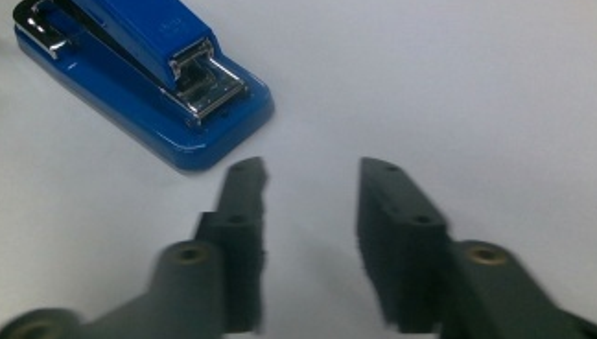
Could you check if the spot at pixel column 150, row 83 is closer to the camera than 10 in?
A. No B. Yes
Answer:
B
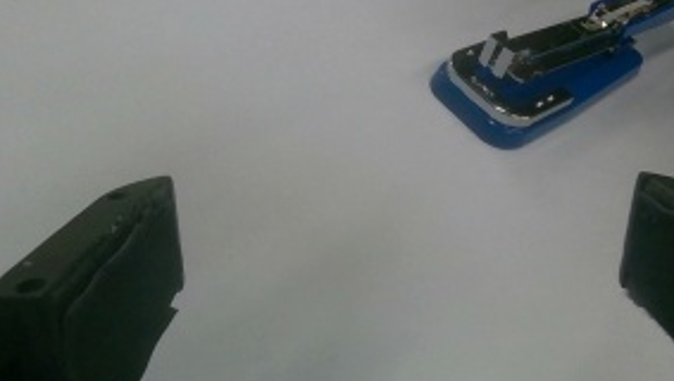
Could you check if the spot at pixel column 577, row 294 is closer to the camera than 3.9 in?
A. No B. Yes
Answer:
A
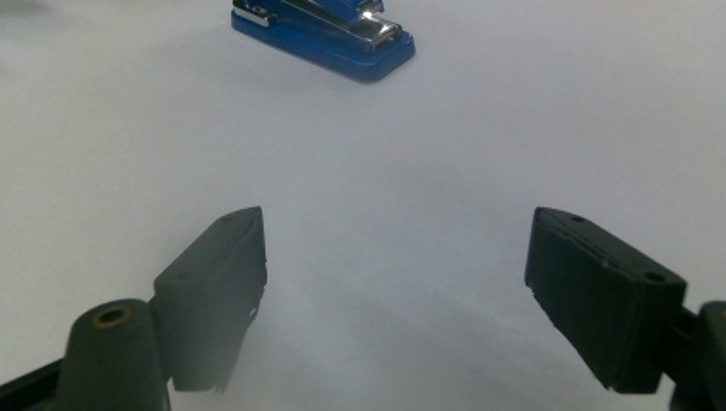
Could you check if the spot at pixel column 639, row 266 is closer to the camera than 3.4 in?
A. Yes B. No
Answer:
A
